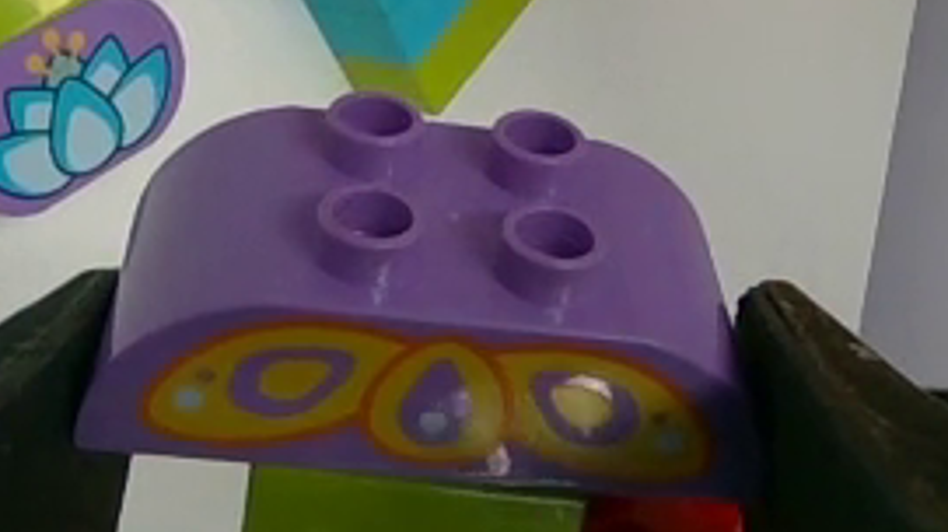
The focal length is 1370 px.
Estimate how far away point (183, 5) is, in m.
0.355
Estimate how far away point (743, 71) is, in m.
0.600
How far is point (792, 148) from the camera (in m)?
0.650
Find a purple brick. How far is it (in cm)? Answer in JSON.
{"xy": [365, 288], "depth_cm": 11.5}
